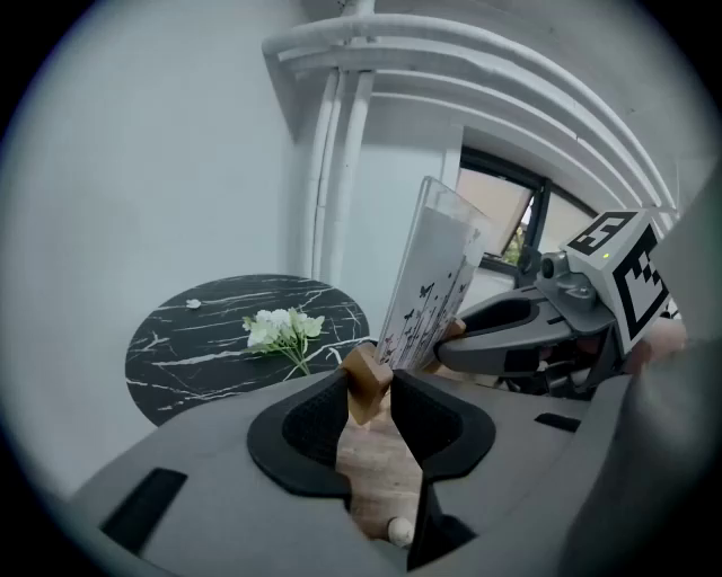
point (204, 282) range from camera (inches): 25
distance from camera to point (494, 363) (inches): 3
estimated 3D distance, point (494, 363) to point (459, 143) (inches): 49
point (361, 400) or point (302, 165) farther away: point (302, 165)
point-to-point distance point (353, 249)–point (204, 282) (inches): 34
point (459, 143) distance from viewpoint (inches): 30
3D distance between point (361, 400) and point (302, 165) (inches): 52
